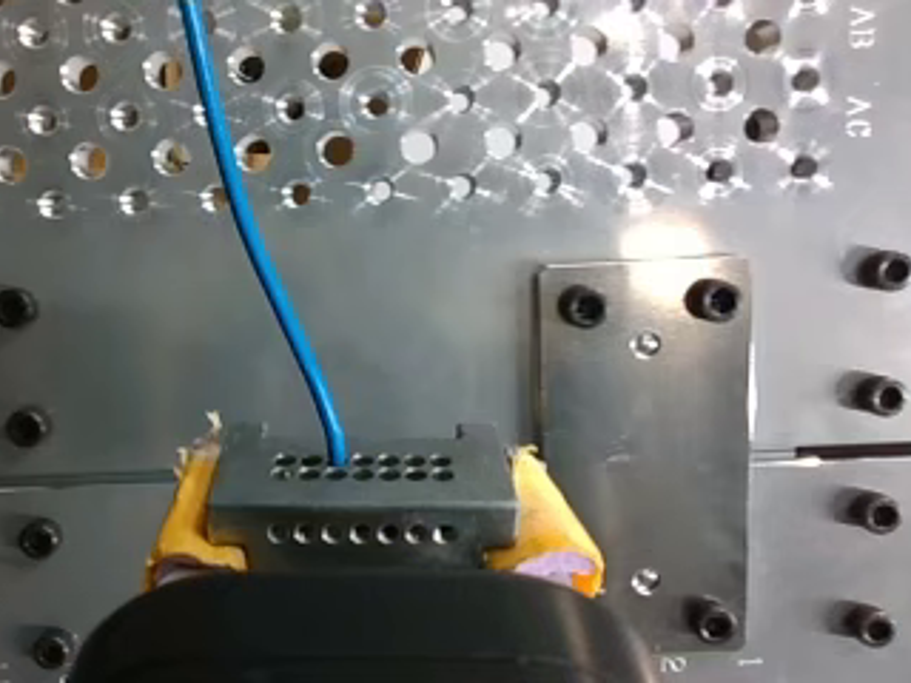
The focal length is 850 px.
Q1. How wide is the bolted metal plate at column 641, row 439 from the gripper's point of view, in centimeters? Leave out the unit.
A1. 5.0

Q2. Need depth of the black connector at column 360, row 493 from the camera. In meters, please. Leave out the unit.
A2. 0.115

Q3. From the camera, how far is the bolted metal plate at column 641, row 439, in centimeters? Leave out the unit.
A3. 21.2

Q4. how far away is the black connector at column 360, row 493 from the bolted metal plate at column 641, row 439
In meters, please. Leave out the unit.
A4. 0.121

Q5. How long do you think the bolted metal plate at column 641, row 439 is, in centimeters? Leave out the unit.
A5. 9.3

